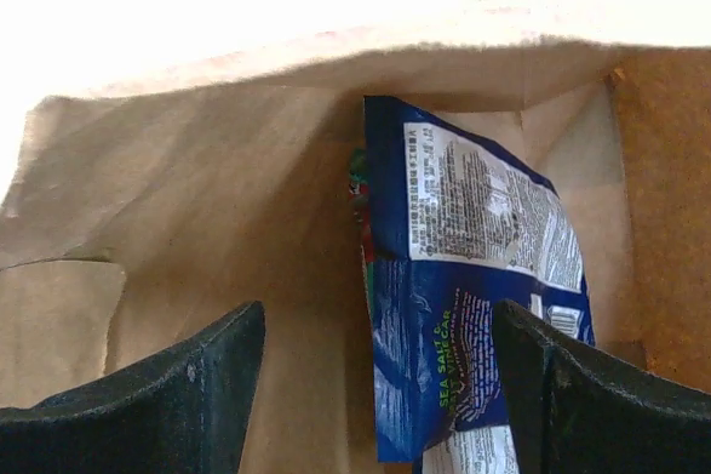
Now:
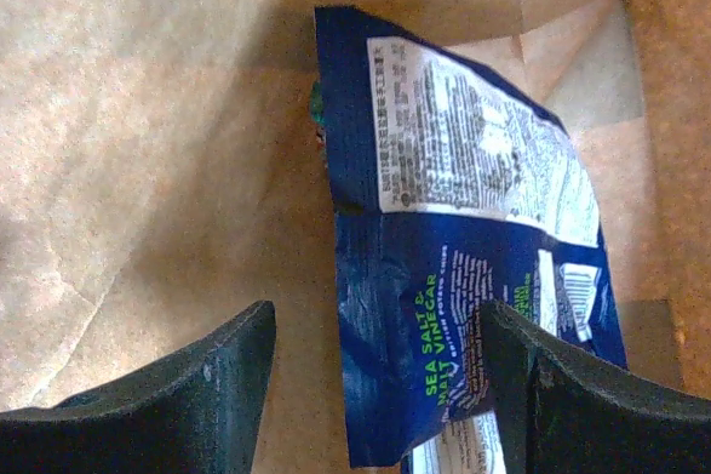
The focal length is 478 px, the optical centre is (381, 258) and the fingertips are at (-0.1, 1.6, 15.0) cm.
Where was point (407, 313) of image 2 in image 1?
[427, 340]
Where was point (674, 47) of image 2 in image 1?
[648, 129]
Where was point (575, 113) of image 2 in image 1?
[565, 175]
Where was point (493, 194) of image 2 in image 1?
[496, 248]
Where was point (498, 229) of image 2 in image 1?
[499, 276]
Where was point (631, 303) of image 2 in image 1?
[609, 343]
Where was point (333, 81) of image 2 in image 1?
[376, 155]
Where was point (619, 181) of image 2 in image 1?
[601, 236]
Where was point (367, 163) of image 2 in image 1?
[401, 220]
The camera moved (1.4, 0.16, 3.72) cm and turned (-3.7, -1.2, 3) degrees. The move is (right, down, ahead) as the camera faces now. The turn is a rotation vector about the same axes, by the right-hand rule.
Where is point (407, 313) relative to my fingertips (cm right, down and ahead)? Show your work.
Match in image 1: (427, 340)
Lens distortion: small
Corrected for the turn = (427, 340) rotated by (3.7, 1.2, -3) degrees = (440, 306)
Shift in x = 440 - 407 = 33 px
Pixels from centre = 440 - 381 = 59 px
Depth = (focal length * move right - pixels from centre * move ahead) / shift = (478 * 1.4 - 59 * 3.72) / 33 = (669.2 - 219.48) / 33 = 449.72 / 33 = 13.6 cm
Right of the camera = (x - centre x) * depth / focal length = (407 - 381) * 13.6 / 478 = 0.7 cm
Down from the camera = (y - centre y) * depth / focal length = (313 - 258) * 13.6 / 478 = 1.6 cm
Offset = (right, down, depth) - fingertips = (0.7, 1.6, 13.6) - (-0.1, 1.6, 15.0) = (0.8, 0.0, -1.4) cm
Between the fingers? maybe
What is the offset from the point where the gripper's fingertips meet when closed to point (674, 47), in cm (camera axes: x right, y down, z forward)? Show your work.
Match in image 1: (648, 129)
Lens distortion: small
Corrected for the turn = (648, 129) rotated by (3.7, 1.2, -3) degrees = (659, 79)
Shift in y = 79 - 47 = 32 px
Pixels from centre = 79 - 258 = -179 px
Depth = (focal length * move down - pixels from centre * move ahead) / shift = (478 * 0.16 - (-179) * 3.72) / 32 = (76.48 - (-665.88)) / 32 = 742.36 / 32 = 23.2 cm
Right of the camera: about 14.5 cm
Down from the camera: about -10.4 cm
Offset = (right, down, depth) - fingertips = (14.5, -10.4, 23.2) - (-0.1, 1.6, 15.0) = (14.6, -12.0, 8.2) cm
Between the fingers? no
